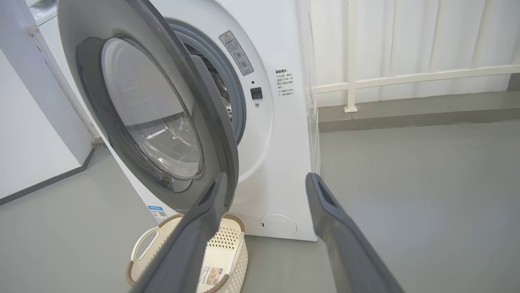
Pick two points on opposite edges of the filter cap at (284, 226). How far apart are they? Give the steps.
Physical size ≈ 10.0 cm
Edge pixels: (261, 223), (297, 228)
Apparent size = √((297 − 261)² + (228 − 223)²) = 36 px
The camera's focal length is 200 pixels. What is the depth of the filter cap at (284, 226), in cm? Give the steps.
Distance from the camera = focal length × physical size / apparent size = 200 × 10.0 / 36 = 55.6 cm
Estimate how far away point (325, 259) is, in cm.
51.3
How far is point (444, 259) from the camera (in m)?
0.453
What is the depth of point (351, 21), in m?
0.832
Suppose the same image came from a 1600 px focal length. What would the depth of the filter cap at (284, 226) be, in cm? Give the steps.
Distance from the camera = focal length × physical size / apparent size = 1600 × 10.0 / 36 = 444.4 cm
